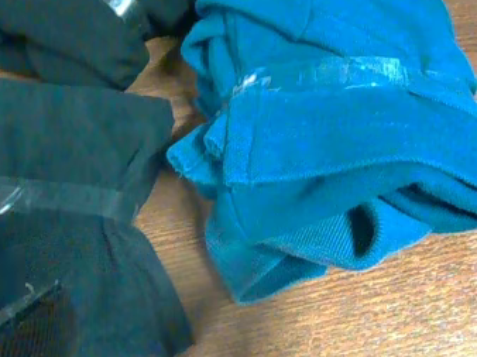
<question>Sweeping sideways from the photo's centre, which direction gets you to the black garment at pixel [52, 21] before you hit the edge, left or right?</question>
<answer>Left.</answer>
<question>Between saying the taped teal garment at pixel [342, 161] is on the photo's right and saying it is on the photo's left, which is the mistake, the second or the first?</question>
<answer>The second.</answer>
